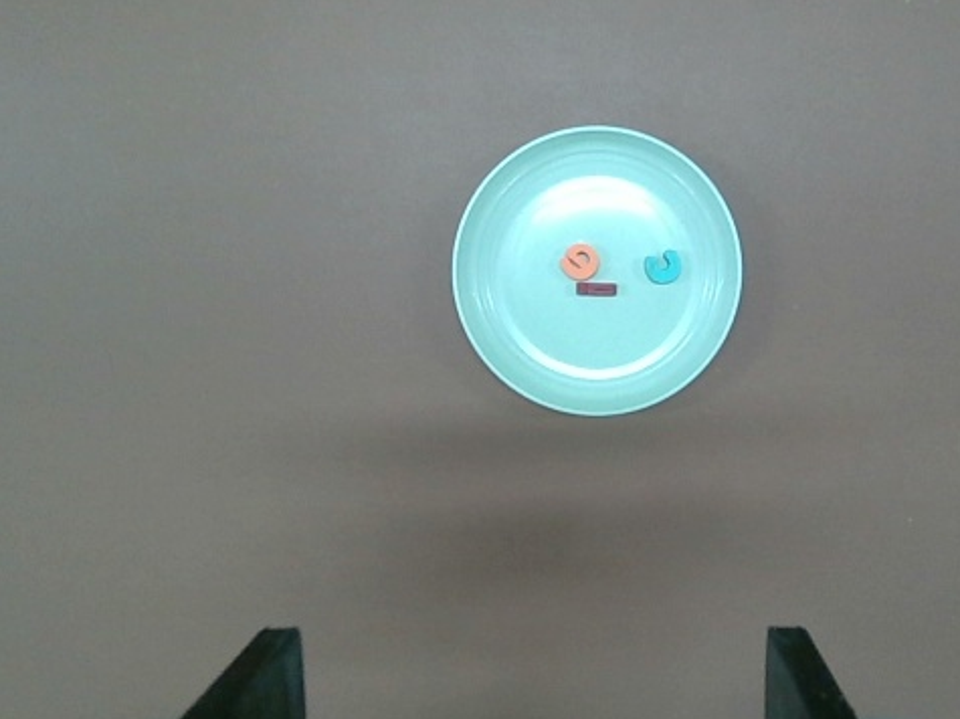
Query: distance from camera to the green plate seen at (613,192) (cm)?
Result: 54 centimetres
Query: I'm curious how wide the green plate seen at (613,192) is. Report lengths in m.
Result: 0.20 metres
